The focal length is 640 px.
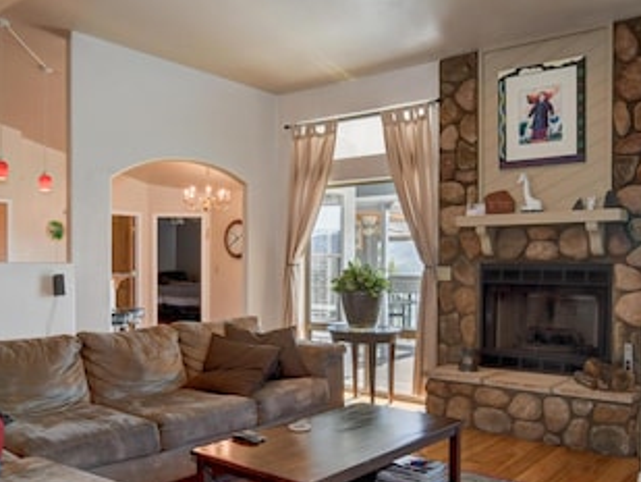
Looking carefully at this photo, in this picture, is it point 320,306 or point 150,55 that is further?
point 320,306

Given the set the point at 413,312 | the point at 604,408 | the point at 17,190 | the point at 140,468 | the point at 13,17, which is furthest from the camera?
the point at 17,190

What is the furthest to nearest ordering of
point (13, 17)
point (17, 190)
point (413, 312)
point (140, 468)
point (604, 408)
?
point (17, 190), point (413, 312), point (13, 17), point (604, 408), point (140, 468)

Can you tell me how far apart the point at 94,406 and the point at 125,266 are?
6.85m

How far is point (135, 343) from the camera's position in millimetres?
4135

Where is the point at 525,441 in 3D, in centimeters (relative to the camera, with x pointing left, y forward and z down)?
(-151, 464, 147)

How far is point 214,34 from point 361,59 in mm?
1343

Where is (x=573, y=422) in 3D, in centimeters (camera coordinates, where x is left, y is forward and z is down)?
(-179, 446, 128)

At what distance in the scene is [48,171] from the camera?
31.7ft

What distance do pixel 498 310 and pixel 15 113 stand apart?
6.46 m

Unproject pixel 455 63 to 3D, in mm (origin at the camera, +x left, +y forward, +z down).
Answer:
(-1185, 5635, -1550)

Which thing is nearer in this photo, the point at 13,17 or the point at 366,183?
the point at 13,17

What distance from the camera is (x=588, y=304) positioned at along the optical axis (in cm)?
496

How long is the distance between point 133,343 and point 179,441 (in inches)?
34.4

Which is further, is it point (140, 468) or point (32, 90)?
point (32, 90)

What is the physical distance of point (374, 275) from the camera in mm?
5715

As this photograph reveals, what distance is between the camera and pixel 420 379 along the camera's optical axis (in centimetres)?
586

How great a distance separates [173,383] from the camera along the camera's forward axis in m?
4.20

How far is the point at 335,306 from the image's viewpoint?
22.7 feet

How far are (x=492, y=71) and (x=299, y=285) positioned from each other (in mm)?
2941

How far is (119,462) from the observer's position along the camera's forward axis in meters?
3.23

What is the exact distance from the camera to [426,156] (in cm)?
582

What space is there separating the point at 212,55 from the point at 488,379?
143 inches
